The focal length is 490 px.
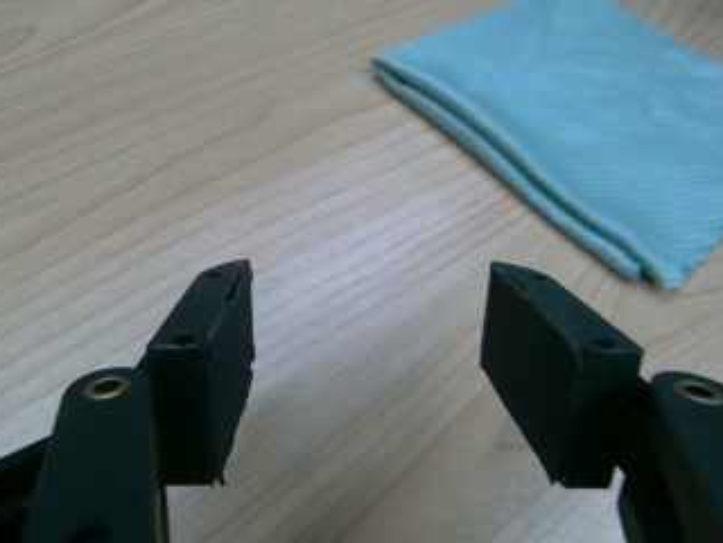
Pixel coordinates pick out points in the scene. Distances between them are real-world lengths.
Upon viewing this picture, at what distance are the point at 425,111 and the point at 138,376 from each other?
0.146m

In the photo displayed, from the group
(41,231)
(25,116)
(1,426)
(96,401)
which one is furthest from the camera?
(25,116)

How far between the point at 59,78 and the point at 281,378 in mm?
142

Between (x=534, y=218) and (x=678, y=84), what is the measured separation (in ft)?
0.357

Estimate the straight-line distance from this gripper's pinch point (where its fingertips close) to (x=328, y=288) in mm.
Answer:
25

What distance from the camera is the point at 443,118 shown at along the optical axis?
17.6cm

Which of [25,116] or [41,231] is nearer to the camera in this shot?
[41,231]

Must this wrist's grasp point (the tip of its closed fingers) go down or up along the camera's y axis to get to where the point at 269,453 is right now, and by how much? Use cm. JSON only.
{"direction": "down", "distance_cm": 3.4}

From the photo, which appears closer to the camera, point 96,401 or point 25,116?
point 96,401

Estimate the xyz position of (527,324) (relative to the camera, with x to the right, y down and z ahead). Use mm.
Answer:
(27, 9, 83)

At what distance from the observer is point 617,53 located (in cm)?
22.1

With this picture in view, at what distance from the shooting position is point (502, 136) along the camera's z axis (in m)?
0.170

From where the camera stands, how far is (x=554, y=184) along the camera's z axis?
0.544ft

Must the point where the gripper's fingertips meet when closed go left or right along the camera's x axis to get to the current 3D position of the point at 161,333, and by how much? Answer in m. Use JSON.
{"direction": "left", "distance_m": 0.029}

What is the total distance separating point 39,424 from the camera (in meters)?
0.107

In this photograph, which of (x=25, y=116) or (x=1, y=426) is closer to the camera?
(x=1, y=426)

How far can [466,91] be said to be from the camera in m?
0.186

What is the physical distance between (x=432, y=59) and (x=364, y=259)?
0.329ft

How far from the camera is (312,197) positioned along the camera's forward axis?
0.155m

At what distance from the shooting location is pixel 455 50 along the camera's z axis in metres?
0.208

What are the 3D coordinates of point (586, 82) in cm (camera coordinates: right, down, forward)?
(9.0, -7.6, 20.6)

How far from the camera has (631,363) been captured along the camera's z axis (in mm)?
69

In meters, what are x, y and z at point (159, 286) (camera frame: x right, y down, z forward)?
(-0.055, 0.004, 0.130)

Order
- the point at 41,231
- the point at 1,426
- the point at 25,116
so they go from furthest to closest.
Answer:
1. the point at 25,116
2. the point at 41,231
3. the point at 1,426

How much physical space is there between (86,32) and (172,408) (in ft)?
0.607

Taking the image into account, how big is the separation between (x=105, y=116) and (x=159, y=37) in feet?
0.163

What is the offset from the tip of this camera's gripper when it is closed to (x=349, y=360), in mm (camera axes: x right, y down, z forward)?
(-3, 15, 13)
